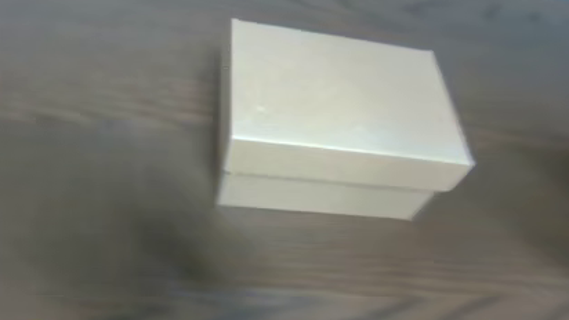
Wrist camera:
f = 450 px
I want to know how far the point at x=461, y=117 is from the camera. about 0.555 m
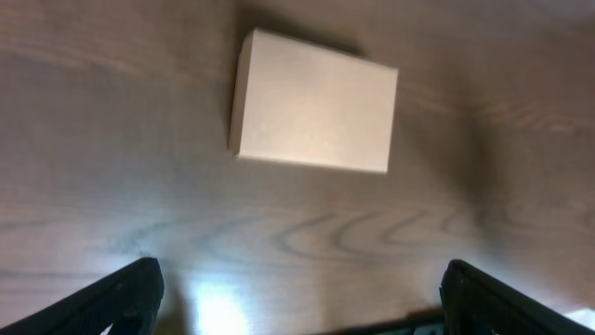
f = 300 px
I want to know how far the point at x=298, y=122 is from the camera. about 0.348 m
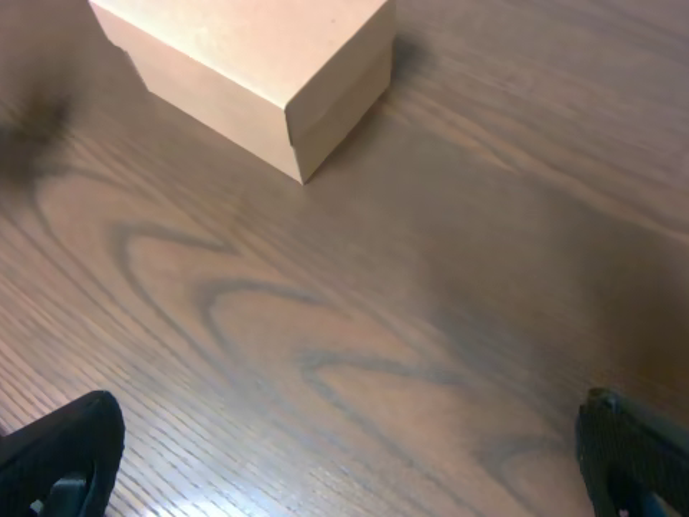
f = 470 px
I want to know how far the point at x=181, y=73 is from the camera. about 0.362 m
